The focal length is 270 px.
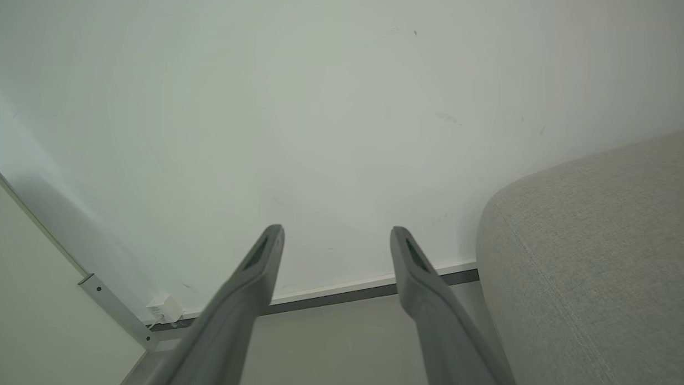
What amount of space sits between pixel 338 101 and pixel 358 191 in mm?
201

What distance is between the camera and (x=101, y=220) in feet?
2.661

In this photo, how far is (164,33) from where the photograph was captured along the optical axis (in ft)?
1.815

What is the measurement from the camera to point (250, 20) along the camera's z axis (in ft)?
1.708

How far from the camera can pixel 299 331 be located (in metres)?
0.767

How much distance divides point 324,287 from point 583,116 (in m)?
0.719

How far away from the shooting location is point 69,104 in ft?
2.151

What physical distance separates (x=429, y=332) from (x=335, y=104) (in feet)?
1.768

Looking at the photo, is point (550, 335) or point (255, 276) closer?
point (255, 276)

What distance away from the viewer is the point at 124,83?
611 millimetres

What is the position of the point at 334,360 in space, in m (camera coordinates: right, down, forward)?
(-0.022, 0.423, 0.643)

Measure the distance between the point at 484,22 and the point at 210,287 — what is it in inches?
38.90

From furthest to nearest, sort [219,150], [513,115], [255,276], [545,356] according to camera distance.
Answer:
[219,150], [513,115], [545,356], [255,276]

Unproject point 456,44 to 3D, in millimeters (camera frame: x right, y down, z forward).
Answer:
(197, -257, 486)

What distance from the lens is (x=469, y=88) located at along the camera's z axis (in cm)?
51.1

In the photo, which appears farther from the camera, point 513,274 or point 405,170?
point 405,170

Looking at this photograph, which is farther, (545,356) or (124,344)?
(124,344)

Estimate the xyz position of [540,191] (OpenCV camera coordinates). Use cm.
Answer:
(27.7, -0.2, 37.5)

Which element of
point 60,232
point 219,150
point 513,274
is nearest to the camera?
point 513,274

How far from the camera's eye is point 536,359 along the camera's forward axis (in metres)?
0.256

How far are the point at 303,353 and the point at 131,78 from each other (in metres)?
0.787

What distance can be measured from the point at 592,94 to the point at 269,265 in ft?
2.119

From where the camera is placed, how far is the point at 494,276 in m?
0.379
